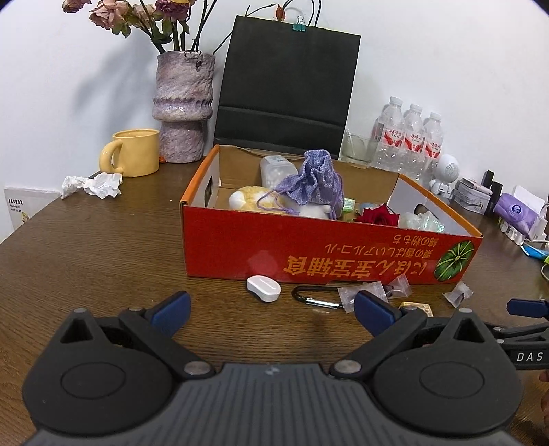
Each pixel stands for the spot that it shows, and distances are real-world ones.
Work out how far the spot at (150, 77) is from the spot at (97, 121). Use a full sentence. The real-world distance between the spot at (150, 77) and the spot at (97, 121) is approximately 0.204 m.
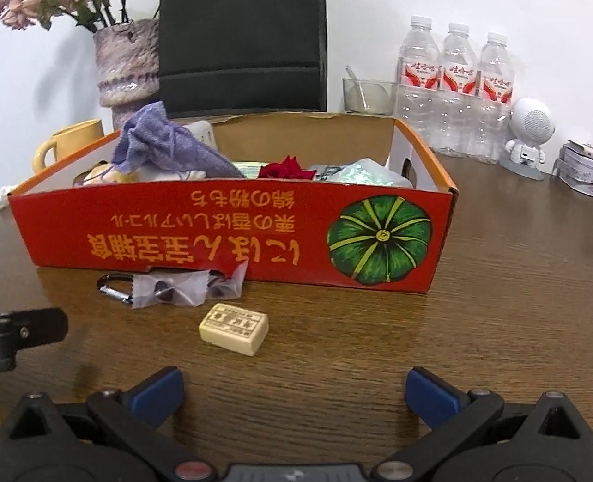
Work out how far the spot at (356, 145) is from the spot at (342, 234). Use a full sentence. The real-world distance between the spot at (356, 145) and the spot at (342, 234) is approximately 0.224 m.
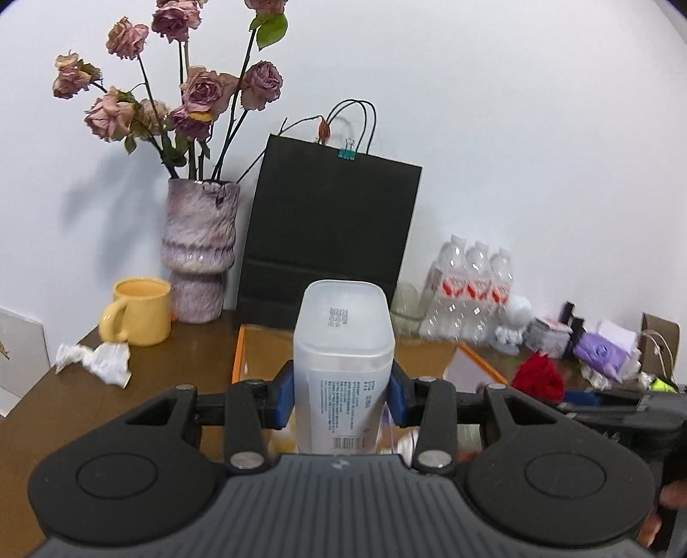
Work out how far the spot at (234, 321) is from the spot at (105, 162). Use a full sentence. The real-world distance between the spot at (234, 321) and the spot at (105, 162) is approximately 0.449 m.
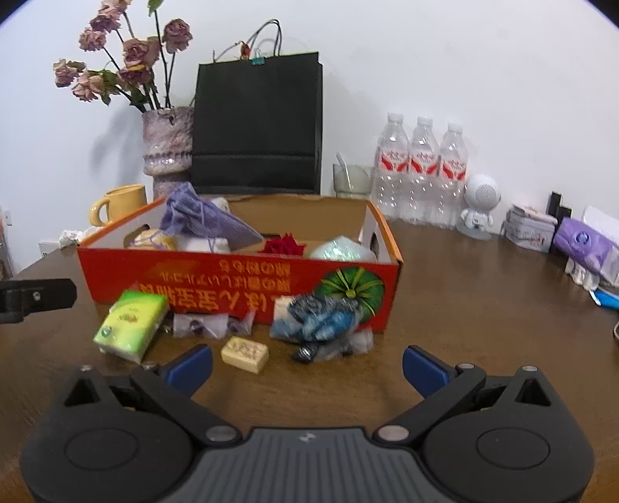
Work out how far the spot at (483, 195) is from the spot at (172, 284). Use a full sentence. The real-world distance between the spot at (483, 195) and the spot at (172, 284) is approximately 0.564 m.
